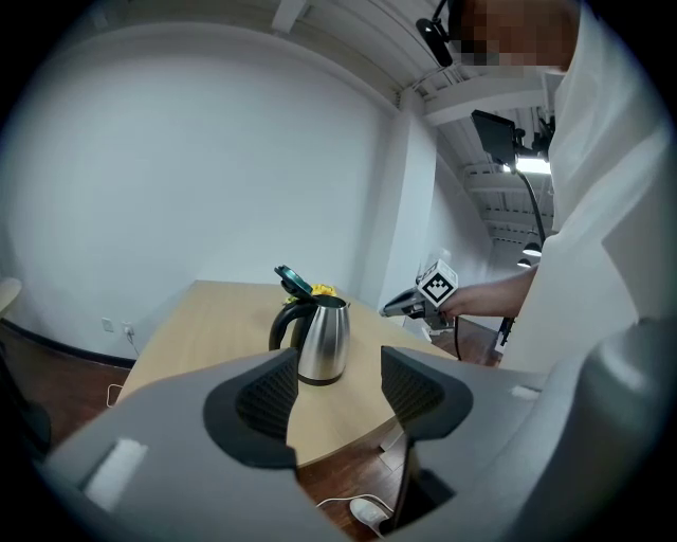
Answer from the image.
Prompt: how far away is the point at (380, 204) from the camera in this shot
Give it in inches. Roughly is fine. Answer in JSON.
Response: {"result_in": 54}

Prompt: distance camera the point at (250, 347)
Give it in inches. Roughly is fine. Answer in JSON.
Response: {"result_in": 16}

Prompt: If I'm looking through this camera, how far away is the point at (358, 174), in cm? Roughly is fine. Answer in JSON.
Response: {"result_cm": 122}

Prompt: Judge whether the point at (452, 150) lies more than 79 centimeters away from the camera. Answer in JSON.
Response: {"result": true}

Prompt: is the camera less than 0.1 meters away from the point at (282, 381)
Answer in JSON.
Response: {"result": true}

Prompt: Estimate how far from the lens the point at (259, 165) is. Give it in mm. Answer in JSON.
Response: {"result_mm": 857}

